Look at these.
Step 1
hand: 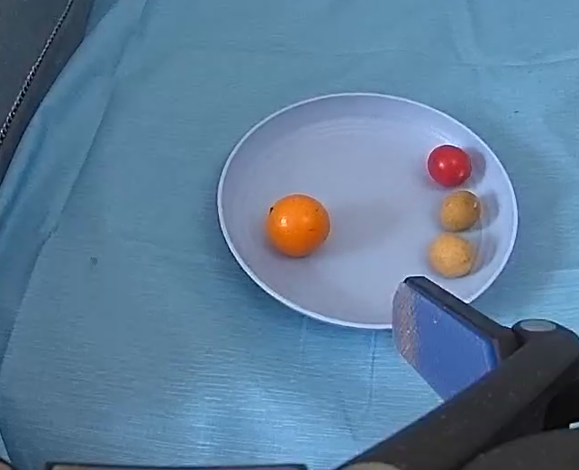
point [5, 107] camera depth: 17.2 inches
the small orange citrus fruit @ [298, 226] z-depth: 15.6 inches
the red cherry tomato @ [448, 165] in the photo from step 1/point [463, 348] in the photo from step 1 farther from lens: The red cherry tomato @ [448, 165] in the photo from step 1
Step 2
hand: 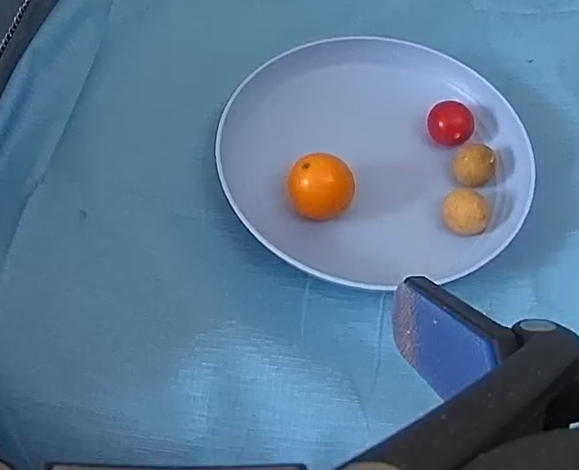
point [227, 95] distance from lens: 17.2 inches
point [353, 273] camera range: 14.2 inches
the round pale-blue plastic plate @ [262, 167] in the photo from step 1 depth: 17.7 inches
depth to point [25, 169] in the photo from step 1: 17.5 inches
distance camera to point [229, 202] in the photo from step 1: 16.6 inches
